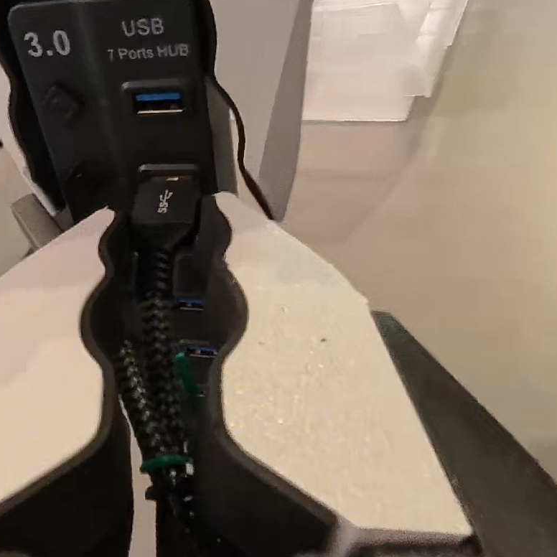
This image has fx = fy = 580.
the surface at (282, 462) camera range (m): 0.072
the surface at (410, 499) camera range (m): 0.071
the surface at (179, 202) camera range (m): 0.131
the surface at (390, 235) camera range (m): 0.382
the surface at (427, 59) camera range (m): 0.408
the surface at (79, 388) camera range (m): 0.076
